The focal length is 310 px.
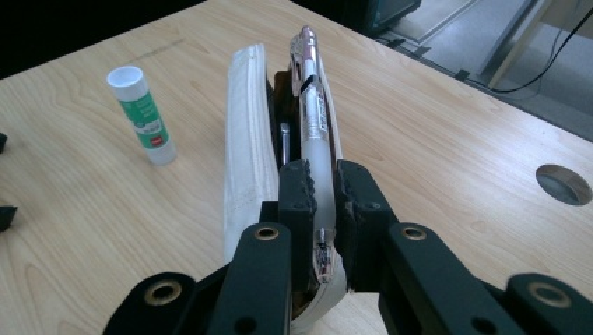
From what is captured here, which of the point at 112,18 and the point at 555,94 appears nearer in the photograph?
the point at 112,18

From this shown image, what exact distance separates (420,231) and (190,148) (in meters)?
0.276

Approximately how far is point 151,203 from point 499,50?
1639 millimetres

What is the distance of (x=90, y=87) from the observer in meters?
0.361

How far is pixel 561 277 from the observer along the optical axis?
0.795ft

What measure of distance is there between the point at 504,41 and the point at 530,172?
1382mm

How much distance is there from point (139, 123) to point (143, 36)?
0.823 ft

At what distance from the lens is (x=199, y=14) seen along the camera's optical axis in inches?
18.65

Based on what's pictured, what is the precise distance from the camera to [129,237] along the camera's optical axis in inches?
9.83

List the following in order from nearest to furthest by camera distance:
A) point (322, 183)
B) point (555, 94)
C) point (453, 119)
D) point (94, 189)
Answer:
point (322, 183) < point (94, 189) < point (453, 119) < point (555, 94)

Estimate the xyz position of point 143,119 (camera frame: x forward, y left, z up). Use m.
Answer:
(0.248, 0.125, 0.039)

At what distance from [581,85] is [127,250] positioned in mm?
1954

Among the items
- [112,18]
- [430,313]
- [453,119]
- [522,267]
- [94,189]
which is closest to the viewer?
[430,313]

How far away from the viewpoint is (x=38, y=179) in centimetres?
28.2

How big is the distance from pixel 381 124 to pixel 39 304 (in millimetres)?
339

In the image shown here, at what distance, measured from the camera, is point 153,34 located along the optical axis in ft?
1.432

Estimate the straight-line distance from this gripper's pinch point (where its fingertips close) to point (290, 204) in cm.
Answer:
3.8

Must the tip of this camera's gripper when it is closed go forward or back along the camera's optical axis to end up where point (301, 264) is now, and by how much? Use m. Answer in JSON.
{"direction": "back", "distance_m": 0.035}

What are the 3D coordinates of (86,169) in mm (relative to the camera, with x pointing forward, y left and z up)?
(290, 201, -2)

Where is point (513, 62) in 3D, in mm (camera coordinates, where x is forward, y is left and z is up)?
(1387, -1003, 484)

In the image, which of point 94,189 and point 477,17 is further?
point 477,17

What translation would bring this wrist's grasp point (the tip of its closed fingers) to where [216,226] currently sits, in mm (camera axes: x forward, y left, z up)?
(146, 77, -44)

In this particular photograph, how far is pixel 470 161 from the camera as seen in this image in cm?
31.3

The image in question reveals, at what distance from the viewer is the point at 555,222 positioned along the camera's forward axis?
272mm

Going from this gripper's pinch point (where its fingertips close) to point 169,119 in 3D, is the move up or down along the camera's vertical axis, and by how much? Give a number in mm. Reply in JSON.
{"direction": "up", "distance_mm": 59}

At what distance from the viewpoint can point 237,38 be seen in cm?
43.6

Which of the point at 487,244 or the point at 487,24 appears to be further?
the point at 487,24
